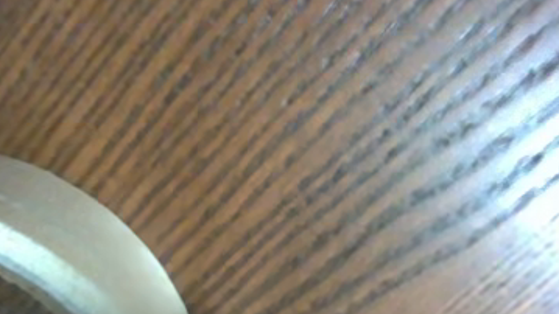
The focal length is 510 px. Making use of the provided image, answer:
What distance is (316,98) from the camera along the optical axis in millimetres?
84

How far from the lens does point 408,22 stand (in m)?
0.08

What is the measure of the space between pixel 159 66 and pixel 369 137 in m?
0.04

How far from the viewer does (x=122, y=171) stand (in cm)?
8.2

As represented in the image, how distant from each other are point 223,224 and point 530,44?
0.06m

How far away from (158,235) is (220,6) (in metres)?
0.04

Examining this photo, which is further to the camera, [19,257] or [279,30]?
[279,30]

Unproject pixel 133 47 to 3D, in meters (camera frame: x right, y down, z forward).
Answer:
(-0.023, -0.017, 0.079)

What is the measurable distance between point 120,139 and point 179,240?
2.0 cm

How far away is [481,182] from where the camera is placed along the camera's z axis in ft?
0.30

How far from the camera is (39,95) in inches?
3.06

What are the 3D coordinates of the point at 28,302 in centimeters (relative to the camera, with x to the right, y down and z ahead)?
(-4.6, 2.7, 8.5)

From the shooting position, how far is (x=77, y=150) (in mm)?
80

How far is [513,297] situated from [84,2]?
8.9 centimetres

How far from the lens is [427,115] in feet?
0.29

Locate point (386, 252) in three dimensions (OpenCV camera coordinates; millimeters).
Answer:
(18, 17, 92)

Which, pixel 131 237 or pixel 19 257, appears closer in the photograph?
pixel 19 257

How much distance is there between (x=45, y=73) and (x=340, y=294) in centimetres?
6.3

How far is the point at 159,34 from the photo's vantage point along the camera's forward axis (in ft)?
0.26

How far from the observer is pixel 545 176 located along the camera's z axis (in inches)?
3.64
